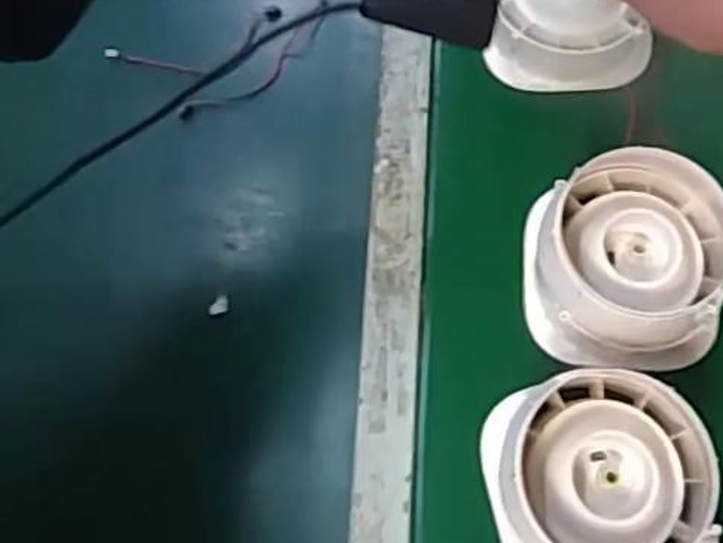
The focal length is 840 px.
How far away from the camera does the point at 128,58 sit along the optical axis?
26.36 inches

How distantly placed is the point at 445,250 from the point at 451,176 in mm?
80

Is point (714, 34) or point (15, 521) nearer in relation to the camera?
point (714, 34)

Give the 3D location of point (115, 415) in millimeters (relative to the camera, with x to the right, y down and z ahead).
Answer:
(-171, 99, 621)

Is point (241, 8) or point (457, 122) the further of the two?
point (457, 122)

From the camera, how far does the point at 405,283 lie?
2.013 feet

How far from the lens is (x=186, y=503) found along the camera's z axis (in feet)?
1.97

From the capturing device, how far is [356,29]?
669 millimetres

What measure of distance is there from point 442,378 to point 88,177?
0.42 meters

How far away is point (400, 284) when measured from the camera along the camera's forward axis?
2.012 ft

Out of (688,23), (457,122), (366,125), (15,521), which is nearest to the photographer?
(688,23)

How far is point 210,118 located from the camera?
66.1cm

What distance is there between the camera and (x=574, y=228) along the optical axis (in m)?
0.58

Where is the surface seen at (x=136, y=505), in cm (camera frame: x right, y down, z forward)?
(-15.0, 15.4, 60.0)

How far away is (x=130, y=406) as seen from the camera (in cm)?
62.3

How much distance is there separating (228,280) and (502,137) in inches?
12.55

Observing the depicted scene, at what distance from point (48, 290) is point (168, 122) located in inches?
5.97

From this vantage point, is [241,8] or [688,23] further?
[241,8]

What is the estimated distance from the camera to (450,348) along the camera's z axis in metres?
0.89

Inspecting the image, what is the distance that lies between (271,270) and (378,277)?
0.273 ft

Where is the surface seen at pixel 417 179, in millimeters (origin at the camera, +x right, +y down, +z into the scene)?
(43, -71, 634)

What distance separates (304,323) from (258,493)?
0.12 meters

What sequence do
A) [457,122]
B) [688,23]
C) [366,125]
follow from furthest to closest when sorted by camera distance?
[457,122]
[366,125]
[688,23]
